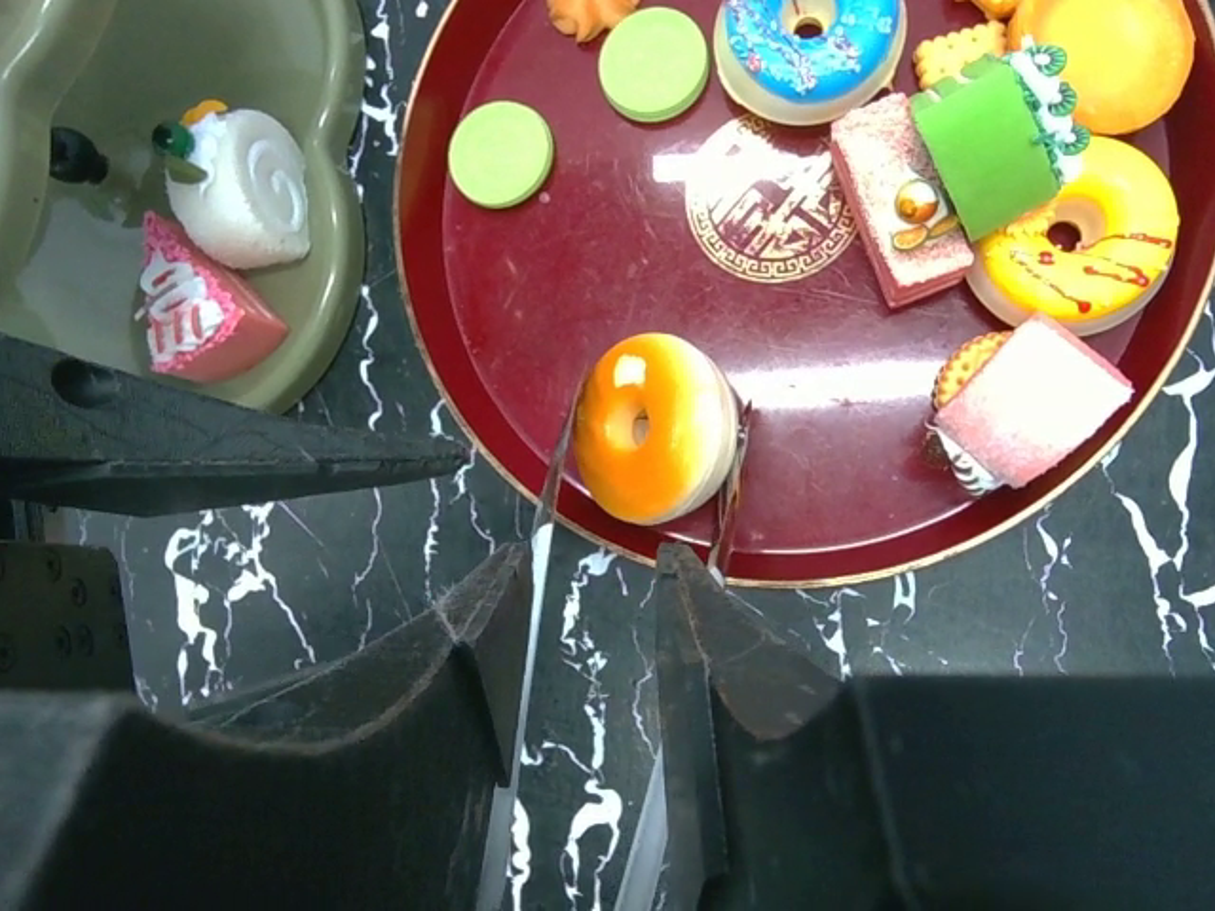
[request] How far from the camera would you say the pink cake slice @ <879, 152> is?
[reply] approximately 281 millimetres
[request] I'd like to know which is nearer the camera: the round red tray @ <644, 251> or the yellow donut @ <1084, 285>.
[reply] the yellow donut
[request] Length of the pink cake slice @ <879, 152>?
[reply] approximately 68 millimetres
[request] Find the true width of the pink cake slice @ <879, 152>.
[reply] approximately 29 millimetres
